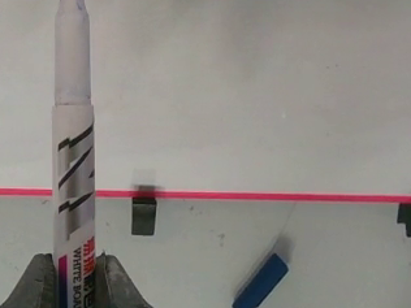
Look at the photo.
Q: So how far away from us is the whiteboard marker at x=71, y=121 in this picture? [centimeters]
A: About 12.8 cm.
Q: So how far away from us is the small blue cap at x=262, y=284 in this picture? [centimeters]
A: About 34.2 cm.
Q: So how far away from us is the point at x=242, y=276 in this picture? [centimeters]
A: About 34.6 cm.
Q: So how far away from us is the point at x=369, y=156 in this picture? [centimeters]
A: About 29.3 cm.
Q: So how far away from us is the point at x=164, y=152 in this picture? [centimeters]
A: About 28.2 cm.
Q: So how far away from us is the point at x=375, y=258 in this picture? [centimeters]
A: About 35.2 cm.
